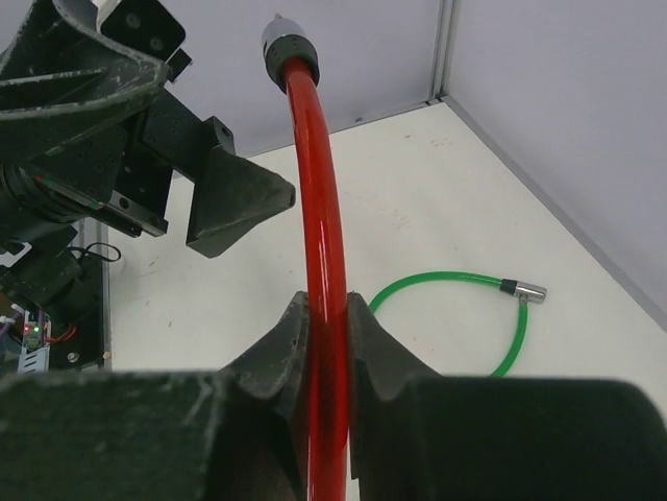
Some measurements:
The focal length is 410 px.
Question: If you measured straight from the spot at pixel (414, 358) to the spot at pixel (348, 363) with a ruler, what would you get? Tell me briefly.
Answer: 31 millimetres or so.

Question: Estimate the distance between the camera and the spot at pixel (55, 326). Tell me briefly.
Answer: 578 millimetres from the camera.

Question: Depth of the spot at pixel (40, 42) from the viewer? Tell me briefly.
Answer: Close to 184 millimetres.

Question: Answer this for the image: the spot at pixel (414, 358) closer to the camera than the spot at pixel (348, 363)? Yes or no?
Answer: Yes.

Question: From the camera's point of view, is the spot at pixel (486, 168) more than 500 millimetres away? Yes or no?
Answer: Yes.

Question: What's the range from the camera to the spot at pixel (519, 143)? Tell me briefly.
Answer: The camera is 719 millimetres from the spot at pixel (519, 143).

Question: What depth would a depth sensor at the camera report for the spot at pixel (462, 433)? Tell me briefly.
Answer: Around 32 millimetres.

